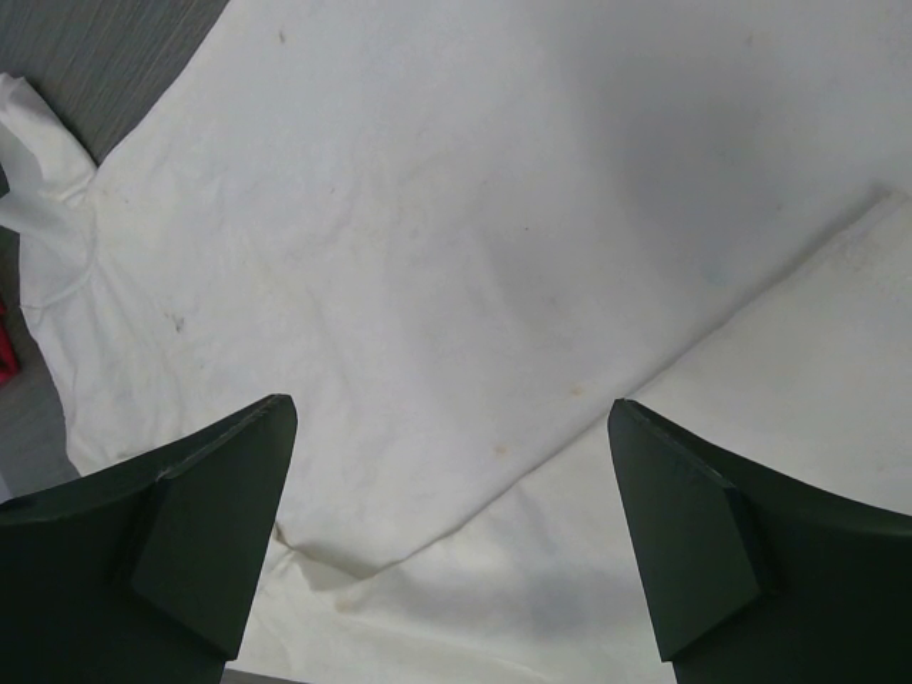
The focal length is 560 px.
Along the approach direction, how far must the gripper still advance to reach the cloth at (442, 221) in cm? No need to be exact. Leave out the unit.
11
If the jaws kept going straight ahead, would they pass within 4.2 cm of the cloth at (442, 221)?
yep
